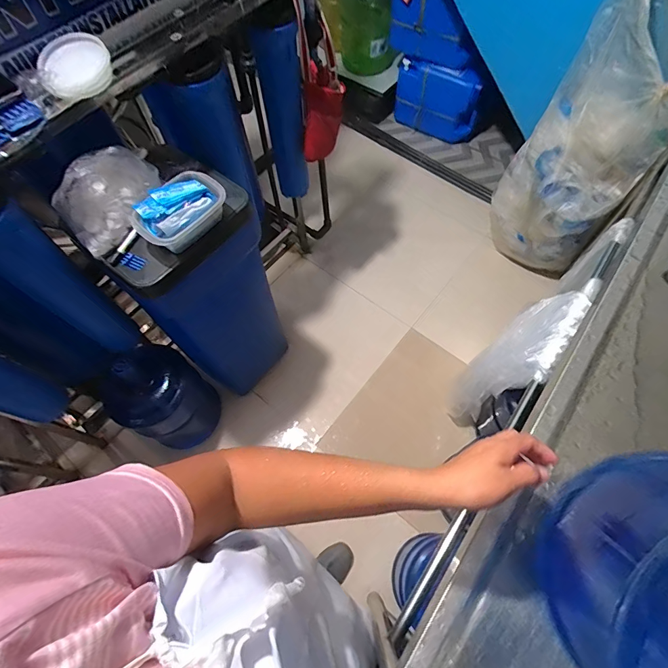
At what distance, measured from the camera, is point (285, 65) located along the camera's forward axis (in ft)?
3.26

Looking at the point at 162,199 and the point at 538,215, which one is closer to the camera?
the point at 162,199

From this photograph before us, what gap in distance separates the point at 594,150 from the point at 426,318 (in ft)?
2.47

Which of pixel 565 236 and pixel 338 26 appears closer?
pixel 565 236

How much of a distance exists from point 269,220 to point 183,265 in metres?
1.05

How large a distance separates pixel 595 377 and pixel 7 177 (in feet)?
3.34

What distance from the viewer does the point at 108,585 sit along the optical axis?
206 millimetres

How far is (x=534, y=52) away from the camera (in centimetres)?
169.0

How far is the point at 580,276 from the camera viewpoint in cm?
118.2

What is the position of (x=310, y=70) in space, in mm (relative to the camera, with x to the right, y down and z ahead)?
(-59, -667, 996)

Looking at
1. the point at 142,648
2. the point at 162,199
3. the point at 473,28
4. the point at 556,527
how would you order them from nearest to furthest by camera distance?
the point at 142,648, the point at 556,527, the point at 162,199, the point at 473,28

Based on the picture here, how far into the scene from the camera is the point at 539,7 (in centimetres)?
158.9

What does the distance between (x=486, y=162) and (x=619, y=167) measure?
0.85 m

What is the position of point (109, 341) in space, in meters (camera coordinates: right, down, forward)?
(-0.688, 0.022, 1.207)

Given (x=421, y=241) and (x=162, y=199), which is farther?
(x=421, y=241)

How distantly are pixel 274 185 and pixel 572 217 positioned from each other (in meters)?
1.06

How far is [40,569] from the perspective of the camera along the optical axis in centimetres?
18.7

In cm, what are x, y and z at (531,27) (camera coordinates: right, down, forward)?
(82.1, -127.5, 163.8)

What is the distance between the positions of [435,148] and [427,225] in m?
0.61

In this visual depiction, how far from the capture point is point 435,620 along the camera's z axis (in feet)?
1.48

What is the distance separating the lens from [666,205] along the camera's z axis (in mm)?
708

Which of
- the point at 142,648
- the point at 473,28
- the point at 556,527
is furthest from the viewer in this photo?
the point at 473,28

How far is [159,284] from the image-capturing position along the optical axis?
2.692 ft
